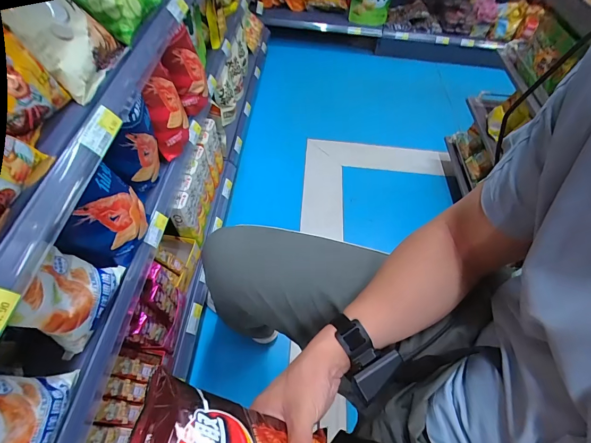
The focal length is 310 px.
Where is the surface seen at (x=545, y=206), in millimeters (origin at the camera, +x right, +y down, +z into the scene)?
(220, -13, 269)

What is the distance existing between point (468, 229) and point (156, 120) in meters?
0.672

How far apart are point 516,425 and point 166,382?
343 millimetres

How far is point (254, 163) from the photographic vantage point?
70.85 inches

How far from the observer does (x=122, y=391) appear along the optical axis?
648 millimetres

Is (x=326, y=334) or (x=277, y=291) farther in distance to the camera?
(x=277, y=291)

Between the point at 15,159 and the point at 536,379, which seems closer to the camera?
the point at 536,379

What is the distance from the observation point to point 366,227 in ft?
5.315

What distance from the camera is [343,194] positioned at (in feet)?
5.018

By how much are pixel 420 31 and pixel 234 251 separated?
2.307 metres

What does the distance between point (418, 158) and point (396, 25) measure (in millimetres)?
1236

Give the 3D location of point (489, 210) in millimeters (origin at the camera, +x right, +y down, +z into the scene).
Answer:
(215, -13, 341)

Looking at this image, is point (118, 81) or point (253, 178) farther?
point (253, 178)

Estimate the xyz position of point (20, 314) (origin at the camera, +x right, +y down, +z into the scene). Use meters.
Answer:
(-0.354, 0.120, 0.396)

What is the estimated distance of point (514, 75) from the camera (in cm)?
112.9

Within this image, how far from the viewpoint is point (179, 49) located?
29.29 inches

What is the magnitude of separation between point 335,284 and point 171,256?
1.789 feet

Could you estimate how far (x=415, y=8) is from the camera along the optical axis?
2.094 metres

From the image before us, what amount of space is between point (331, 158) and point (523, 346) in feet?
3.980

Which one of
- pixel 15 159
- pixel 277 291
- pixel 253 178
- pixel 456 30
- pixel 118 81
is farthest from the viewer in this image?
pixel 456 30

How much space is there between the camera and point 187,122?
0.809 metres

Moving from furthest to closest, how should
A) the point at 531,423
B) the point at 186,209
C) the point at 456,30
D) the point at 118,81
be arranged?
the point at 456,30 → the point at 186,209 → the point at 118,81 → the point at 531,423

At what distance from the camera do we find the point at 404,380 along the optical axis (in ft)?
1.354
